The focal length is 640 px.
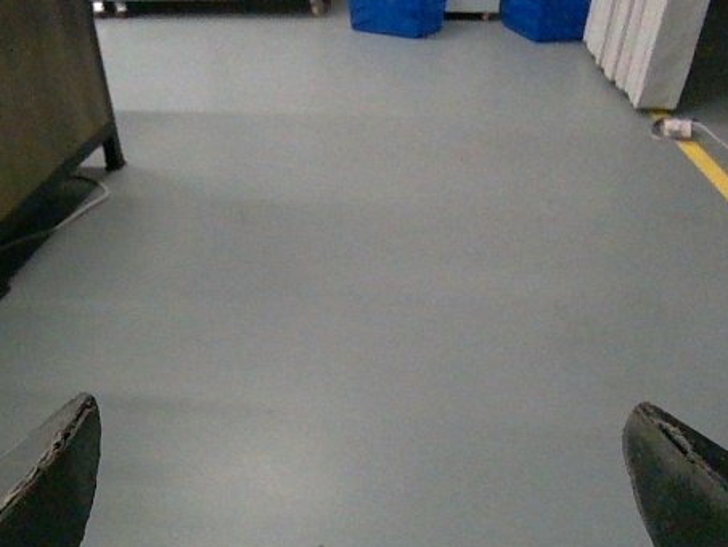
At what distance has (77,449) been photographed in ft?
0.28

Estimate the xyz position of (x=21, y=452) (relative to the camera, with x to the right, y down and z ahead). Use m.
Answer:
(-0.044, 0.023, 0.078)

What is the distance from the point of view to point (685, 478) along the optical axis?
0.289 ft

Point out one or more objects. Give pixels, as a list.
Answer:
- grey floor (357, 254)

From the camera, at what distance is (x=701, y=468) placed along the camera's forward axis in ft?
0.28

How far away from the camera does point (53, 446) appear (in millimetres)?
80

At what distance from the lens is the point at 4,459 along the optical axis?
0.255 ft

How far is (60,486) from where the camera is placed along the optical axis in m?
0.08

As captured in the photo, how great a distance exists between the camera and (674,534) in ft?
0.30

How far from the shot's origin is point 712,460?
86 mm
